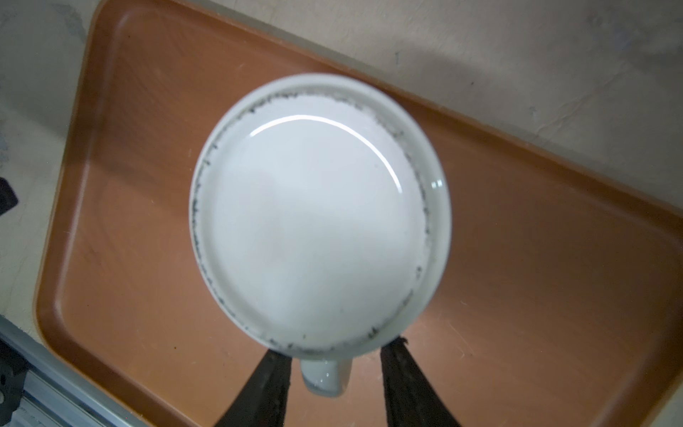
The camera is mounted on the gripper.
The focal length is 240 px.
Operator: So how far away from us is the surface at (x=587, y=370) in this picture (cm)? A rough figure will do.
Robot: Close to 13cm.
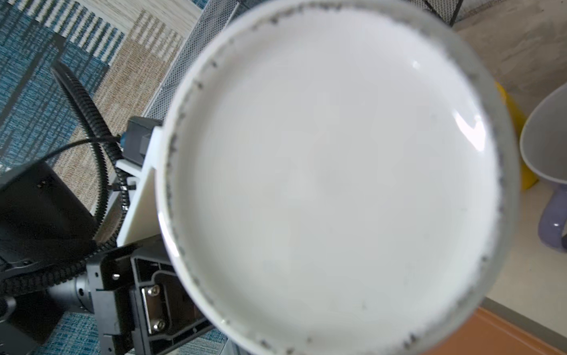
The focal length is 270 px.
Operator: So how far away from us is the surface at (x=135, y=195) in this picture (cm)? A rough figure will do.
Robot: Close to 20cm.
